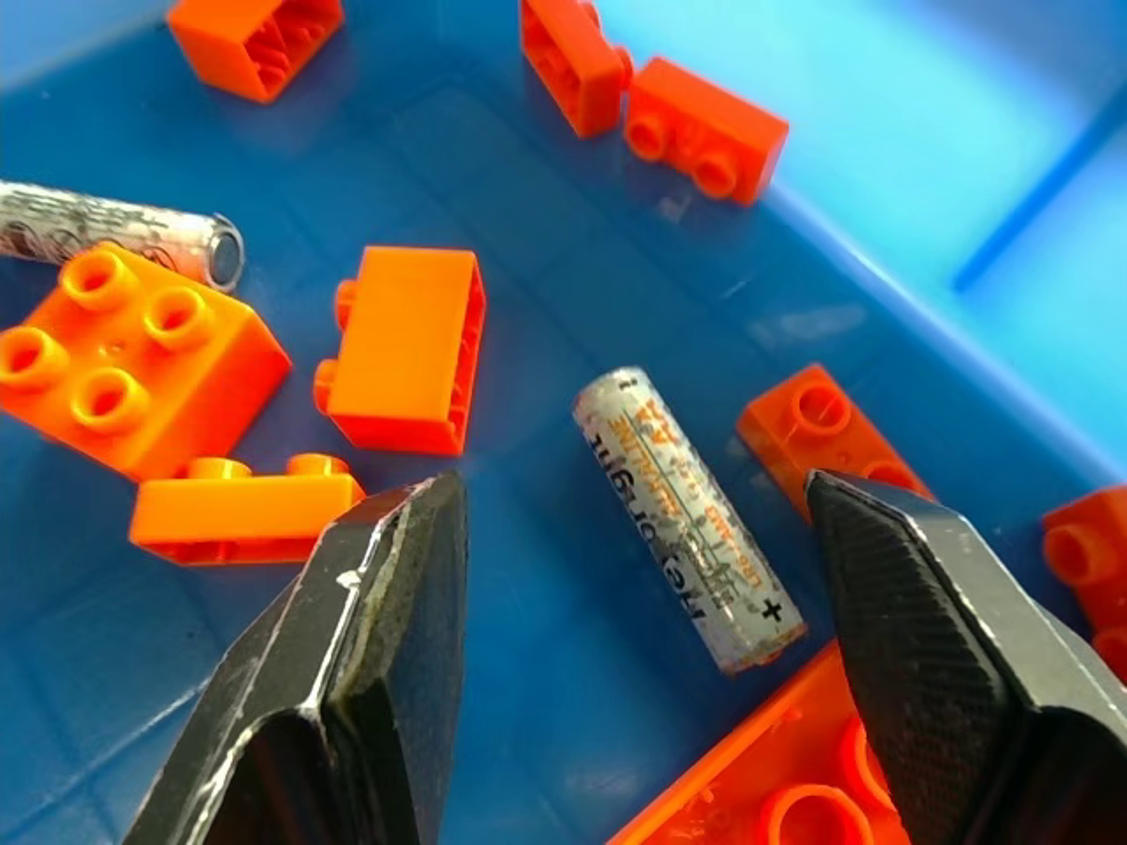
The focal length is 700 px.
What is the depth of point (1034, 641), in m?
0.062
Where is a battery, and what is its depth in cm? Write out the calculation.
Position in the image: (691, 520)
Opposite edges: (605, 376), (770, 659)
Size in pixels = sqrt((770 - 605)^2 + (659 - 376)^2) = 328 px
Physical size ≈ 5.0 cm
Depth = focal length * physical size / size in pixels = 700 * 5.0 / 328 = 10.7 cm
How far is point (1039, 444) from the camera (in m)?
0.121
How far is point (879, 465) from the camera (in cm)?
11.2
